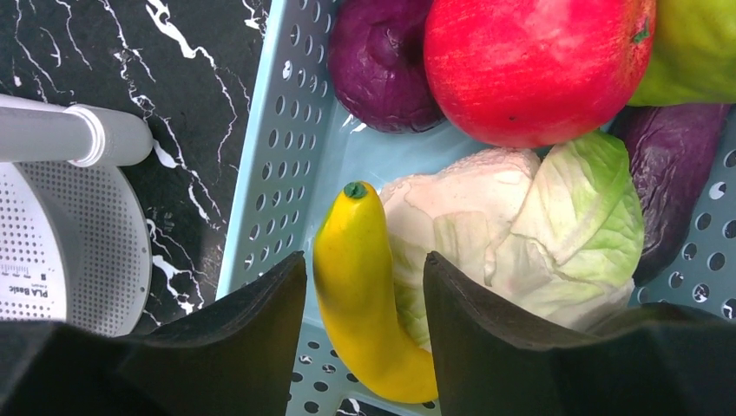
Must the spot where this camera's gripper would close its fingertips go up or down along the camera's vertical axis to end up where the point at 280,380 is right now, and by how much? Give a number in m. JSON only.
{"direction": "down", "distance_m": 0.029}

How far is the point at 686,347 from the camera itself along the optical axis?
0.032 metres

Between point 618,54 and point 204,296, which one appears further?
point 204,296

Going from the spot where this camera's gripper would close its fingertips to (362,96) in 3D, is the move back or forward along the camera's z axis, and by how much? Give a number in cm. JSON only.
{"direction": "forward", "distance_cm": 2.6}

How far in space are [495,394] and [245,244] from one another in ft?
0.433

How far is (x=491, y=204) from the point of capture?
147 mm

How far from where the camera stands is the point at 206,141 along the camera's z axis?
24.8 cm

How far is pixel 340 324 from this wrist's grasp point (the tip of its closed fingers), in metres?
0.028

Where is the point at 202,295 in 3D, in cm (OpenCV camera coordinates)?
(-11.8, 5.9, 26.7)

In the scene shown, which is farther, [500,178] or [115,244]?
[115,244]

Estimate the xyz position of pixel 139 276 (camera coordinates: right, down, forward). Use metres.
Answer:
(-0.166, 0.046, 0.269)

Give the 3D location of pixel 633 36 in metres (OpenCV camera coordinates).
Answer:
(0.078, -0.052, 0.110)

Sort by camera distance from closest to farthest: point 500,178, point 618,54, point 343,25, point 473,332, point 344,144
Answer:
point 473,332 → point 618,54 → point 500,178 → point 343,25 → point 344,144

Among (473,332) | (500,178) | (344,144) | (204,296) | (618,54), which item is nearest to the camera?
(473,332)

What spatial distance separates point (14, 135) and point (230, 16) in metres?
0.131

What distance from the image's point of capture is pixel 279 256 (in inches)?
8.51

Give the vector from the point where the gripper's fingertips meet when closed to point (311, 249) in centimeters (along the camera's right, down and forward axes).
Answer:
(-3.6, 0.5, 9.8)

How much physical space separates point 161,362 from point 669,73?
0.567 ft

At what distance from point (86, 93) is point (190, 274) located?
0.473 ft

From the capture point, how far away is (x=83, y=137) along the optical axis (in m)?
0.200

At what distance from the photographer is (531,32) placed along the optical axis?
0.360 ft

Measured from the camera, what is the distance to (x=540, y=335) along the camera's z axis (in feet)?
0.230

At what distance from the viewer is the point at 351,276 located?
0.450 feet

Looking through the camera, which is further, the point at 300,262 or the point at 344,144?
the point at 344,144

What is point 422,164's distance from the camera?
225 millimetres

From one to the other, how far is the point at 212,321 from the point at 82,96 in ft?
0.865

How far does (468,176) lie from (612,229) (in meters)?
0.057
